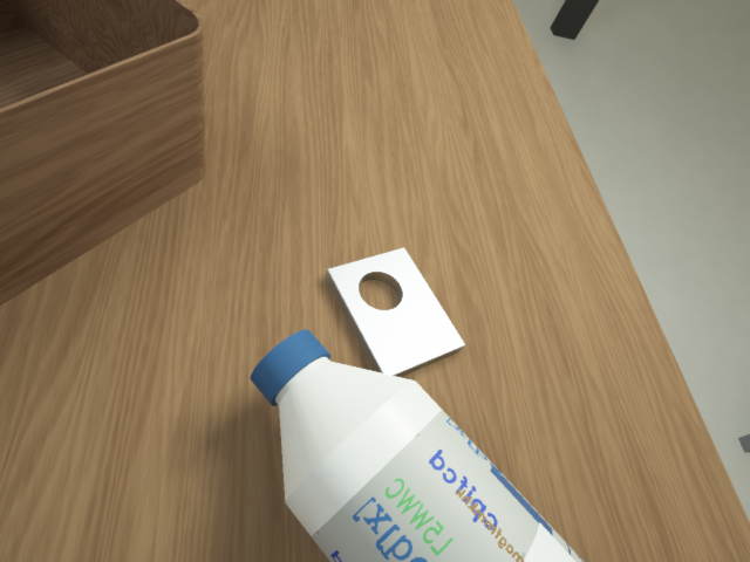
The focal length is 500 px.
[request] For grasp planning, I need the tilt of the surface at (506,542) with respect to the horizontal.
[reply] 6 degrees.
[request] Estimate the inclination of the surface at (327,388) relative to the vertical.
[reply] 55 degrees.
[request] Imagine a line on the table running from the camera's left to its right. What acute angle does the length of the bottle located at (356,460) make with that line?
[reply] 46 degrees.
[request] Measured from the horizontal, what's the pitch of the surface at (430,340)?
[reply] 0 degrees.
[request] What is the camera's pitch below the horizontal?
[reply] 53 degrees.
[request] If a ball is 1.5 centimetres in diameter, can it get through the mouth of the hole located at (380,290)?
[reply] Yep.
